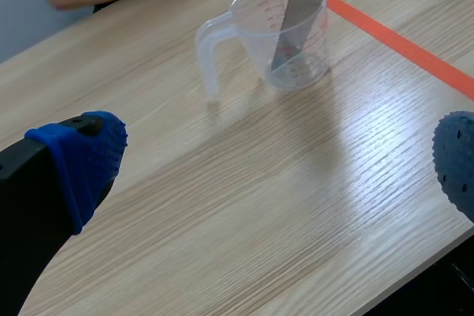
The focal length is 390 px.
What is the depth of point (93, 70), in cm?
53.7
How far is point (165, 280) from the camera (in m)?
0.305
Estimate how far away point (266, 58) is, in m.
0.364
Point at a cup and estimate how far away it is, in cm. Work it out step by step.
Position in the image: (289, 57)
Edges: (197, 42), (326, 28)
Span in the image = sqrt((326 - 197)^2 + (42 - 28)^2) = 130 px
Actual span: about 12.2 cm
Distance from the camera = focal length * actual span / span in the image = 390 * 12.2 / 130 = 36.6 cm
